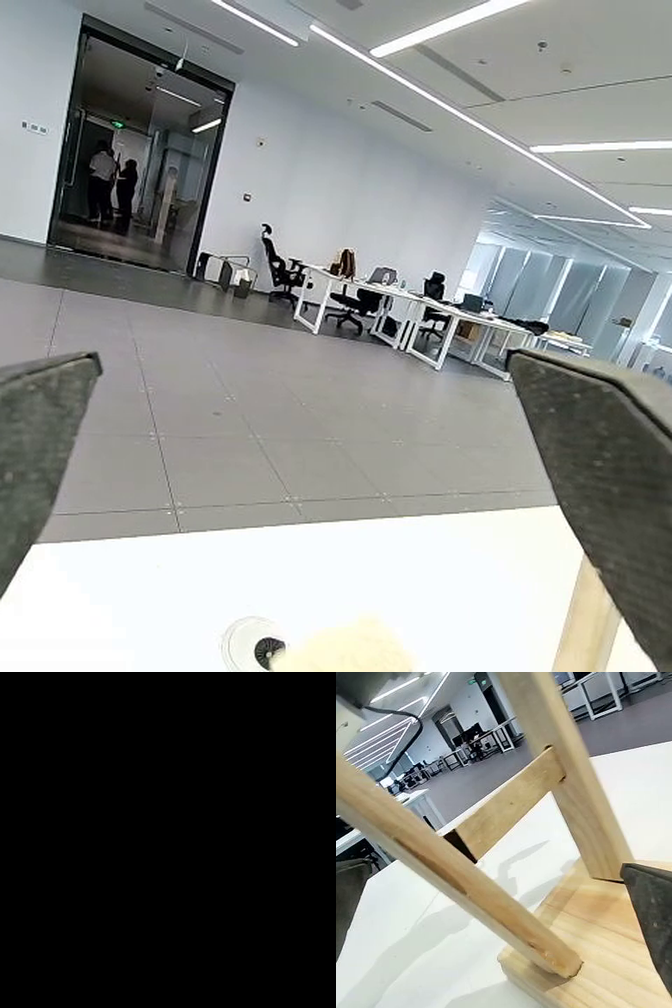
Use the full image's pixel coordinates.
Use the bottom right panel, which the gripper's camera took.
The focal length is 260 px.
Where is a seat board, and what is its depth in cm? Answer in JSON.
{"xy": [629, 974], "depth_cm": 14.9}
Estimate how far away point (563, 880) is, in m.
0.25
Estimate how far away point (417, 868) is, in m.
0.12
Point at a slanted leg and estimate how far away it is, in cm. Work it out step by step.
Location: (397, 845)
Opposite edges: (392, 855), (421, 821)
Size in the image = sqrt((421 - 392)^2 + (855 - 821)^2) = 45 px
True size: about 2.1 cm
Distance = focal length * true size / size in the image = 260 * 2.1 / 45 = 12.1 cm
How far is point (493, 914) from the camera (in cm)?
13.5
